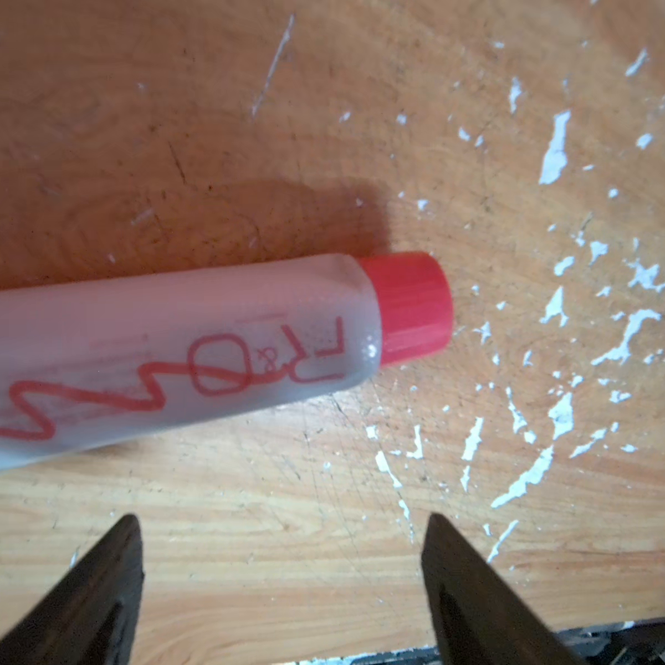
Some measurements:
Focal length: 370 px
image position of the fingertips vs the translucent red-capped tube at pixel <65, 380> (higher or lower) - Lower.
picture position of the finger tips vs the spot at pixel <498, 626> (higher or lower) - Higher.
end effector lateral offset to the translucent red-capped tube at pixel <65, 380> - Left: 4.2 centimetres.
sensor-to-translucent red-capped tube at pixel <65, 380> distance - 7.3 centimetres.
